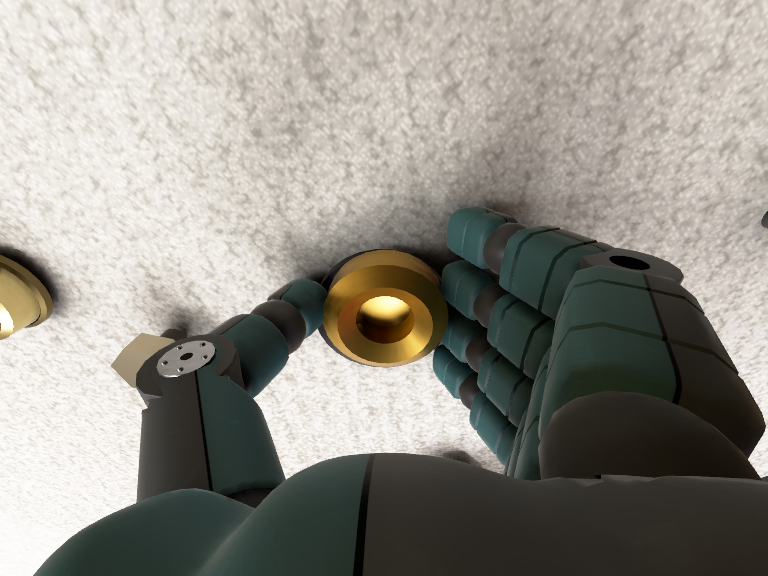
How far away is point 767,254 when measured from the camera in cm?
16.9

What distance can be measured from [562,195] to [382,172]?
0.092 metres

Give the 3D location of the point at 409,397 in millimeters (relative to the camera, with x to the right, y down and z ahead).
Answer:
(20, 84, 234)

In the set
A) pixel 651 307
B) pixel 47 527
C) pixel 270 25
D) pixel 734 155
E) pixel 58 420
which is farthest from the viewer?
pixel 47 527

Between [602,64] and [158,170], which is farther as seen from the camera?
[158,170]

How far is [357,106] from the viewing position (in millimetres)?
136

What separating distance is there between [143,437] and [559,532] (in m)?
0.108

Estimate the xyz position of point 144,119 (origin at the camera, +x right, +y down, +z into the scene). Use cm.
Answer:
(-11.1, -7.8, 14.1)

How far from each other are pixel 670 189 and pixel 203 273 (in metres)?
0.256

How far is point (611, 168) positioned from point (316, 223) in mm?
150

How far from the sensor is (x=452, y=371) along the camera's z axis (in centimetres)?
17.3

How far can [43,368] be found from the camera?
225 millimetres

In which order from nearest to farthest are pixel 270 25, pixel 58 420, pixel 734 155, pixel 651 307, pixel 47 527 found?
1. pixel 651 307
2. pixel 270 25
3. pixel 734 155
4. pixel 58 420
5. pixel 47 527

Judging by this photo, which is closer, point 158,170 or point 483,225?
point 483,225

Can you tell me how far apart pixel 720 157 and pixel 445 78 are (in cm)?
13.7

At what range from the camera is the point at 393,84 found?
0.433ft

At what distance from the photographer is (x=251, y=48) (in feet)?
0.415

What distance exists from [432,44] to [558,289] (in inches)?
4.33

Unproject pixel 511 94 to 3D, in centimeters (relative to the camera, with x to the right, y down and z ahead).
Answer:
(5.6, -8.5, 13.3)

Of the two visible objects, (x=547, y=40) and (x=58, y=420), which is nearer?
(x=547, y=40)

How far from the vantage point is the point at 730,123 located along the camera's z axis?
137mm

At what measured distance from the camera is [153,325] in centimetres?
20.3

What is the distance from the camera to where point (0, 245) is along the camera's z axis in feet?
0.573
